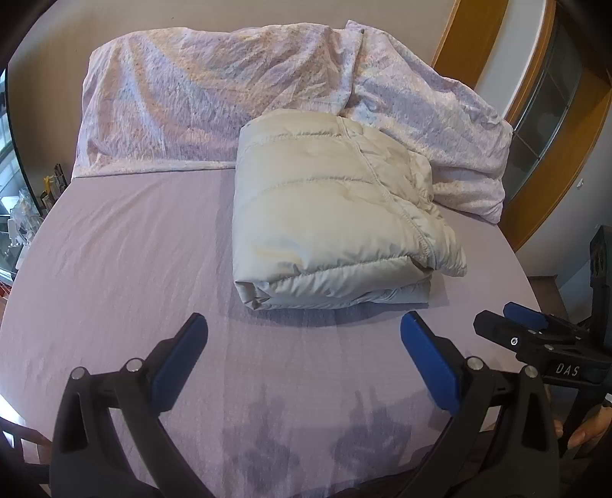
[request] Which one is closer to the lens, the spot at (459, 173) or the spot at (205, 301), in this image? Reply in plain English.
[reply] The spot at (205, 301) is nearer.
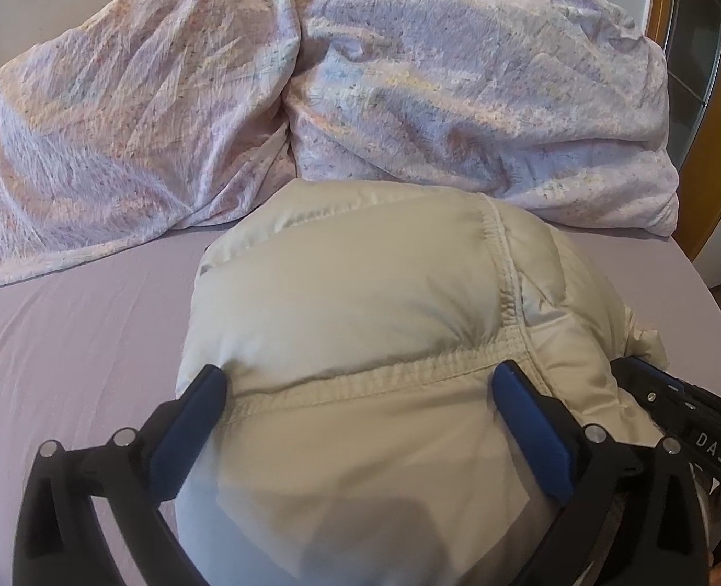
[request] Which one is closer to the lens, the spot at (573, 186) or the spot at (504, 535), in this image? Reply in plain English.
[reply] The spot at (504, 535) is nearer.
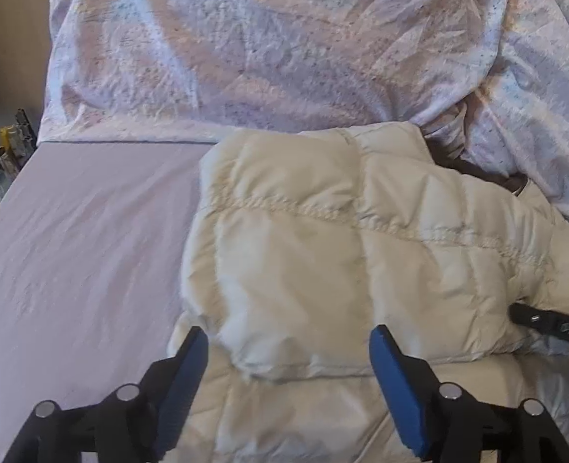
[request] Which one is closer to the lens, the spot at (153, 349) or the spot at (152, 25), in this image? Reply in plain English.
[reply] The spot at (153, 349) is nearer.
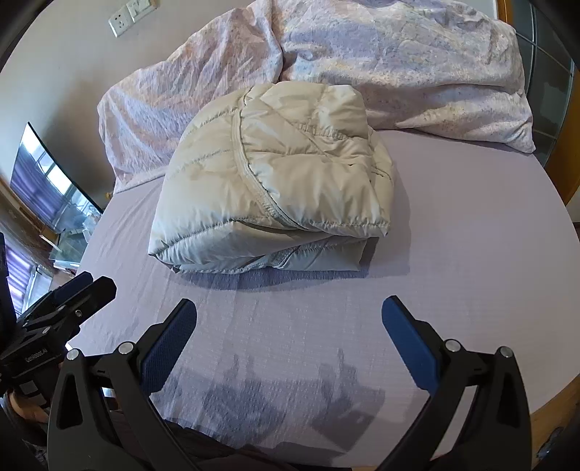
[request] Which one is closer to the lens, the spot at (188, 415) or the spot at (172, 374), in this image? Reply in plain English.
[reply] The spot at (188, 415) is nearer.
